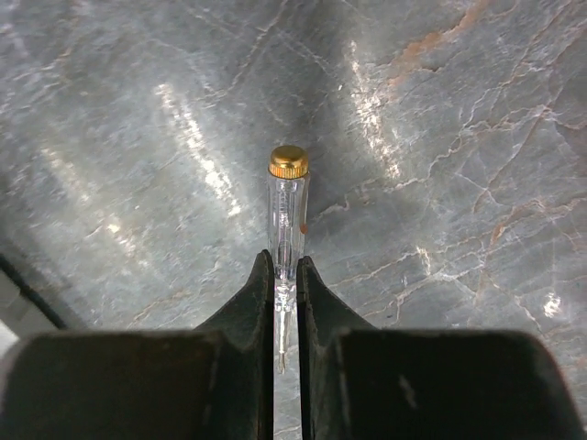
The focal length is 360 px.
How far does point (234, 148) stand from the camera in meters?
0.140

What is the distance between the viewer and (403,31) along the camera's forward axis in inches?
4.62

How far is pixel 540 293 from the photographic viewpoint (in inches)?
7.03

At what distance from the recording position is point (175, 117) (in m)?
0.134

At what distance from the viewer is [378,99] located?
0.129 meters

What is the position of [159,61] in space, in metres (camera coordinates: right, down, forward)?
(-0.046, -0.055, 0.123)

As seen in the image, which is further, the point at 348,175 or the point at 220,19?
the point at 348,175

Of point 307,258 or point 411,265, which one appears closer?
point 307,258

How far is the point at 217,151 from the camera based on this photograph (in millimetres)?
141

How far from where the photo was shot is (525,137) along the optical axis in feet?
0.445

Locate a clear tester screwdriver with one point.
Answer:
(286, 216)

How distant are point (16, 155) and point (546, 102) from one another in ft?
0.669

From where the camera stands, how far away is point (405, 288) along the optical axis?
178mm

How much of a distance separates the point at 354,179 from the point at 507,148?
0.060 meters

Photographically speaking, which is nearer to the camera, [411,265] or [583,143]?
[583,143]

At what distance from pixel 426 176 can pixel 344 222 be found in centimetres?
3.8

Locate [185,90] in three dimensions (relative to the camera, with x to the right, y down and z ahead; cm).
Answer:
(-3.8, -4.7, 12.8)

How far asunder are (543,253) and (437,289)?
0.050 meters
